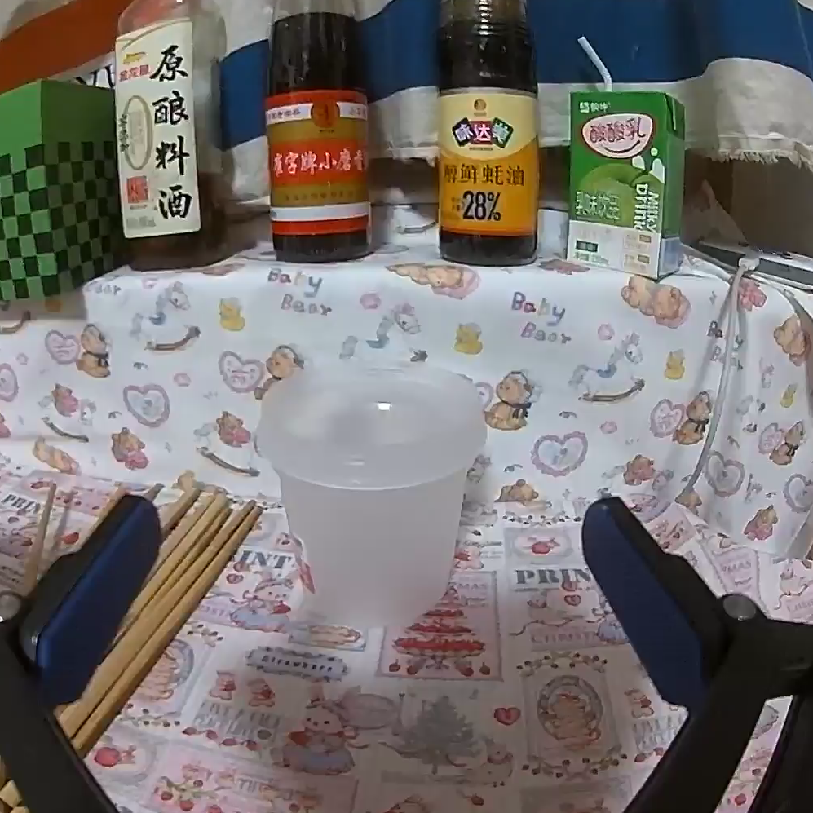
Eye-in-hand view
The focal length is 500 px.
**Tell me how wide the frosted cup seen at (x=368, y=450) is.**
Around 7.3 cm, I'd say.

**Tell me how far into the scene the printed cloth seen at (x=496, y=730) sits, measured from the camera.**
It's 14.9 cm away.

